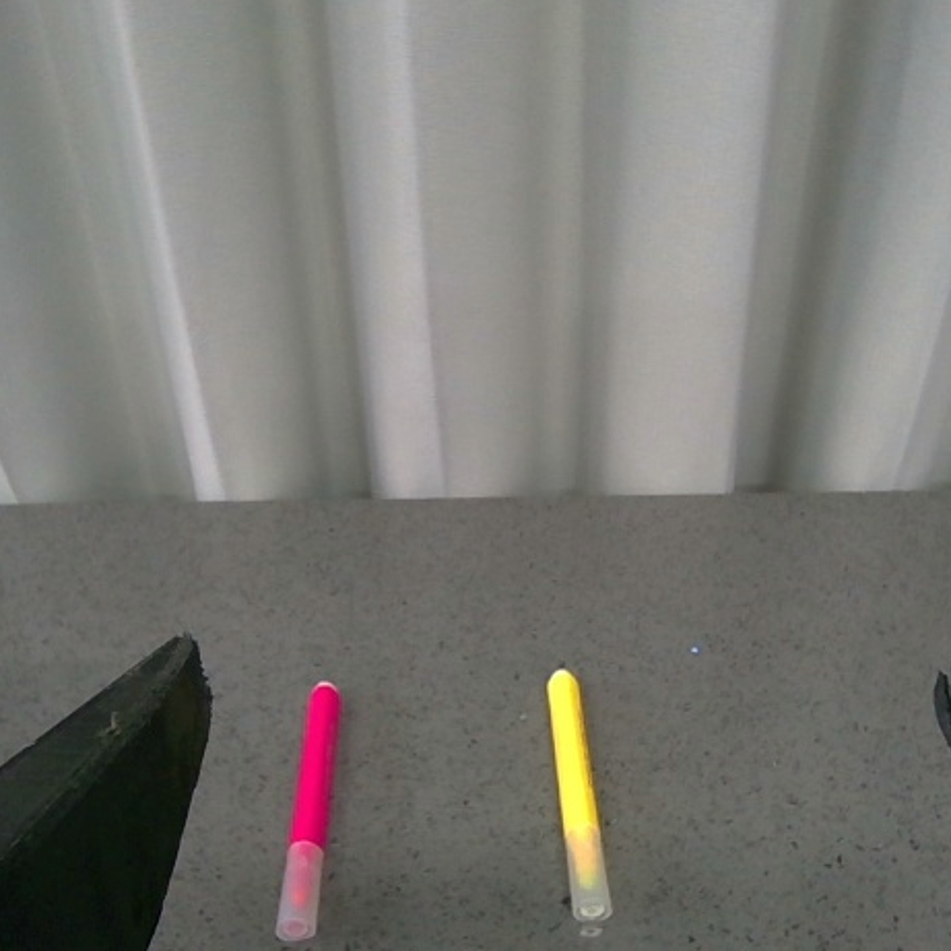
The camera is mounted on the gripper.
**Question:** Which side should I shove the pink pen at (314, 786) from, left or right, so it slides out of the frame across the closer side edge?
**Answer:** right

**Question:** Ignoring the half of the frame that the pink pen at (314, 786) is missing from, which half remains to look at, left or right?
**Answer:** left

